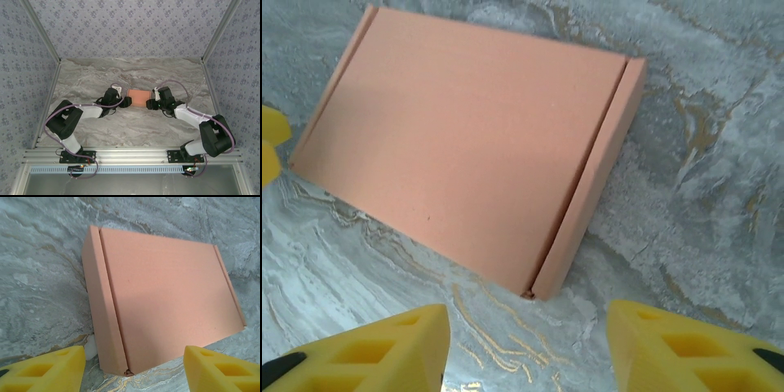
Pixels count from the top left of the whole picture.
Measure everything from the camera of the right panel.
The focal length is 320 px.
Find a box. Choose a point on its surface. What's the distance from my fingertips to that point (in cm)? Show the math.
Where the fingertips would meet: pixel (527, 316), depth: about 9.3 cm
Box: pixel (466, 139), depth: about 14.0 cm
Forward = object depth - fingertip depth = 14.0 - 9.3 = 4.7 cm
Right of the fingertips: about -2.6 cm
Down from the fingertips: about -6.0 cm
Distance = sqrt(forward^2 + right^2 + down^2) = sqrt(4.7^2 + (-2.6)^2 + (-6.0)^2) = 8.1 cm
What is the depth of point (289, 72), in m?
0.250
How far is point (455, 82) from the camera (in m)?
0.148
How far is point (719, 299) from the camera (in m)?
0.134
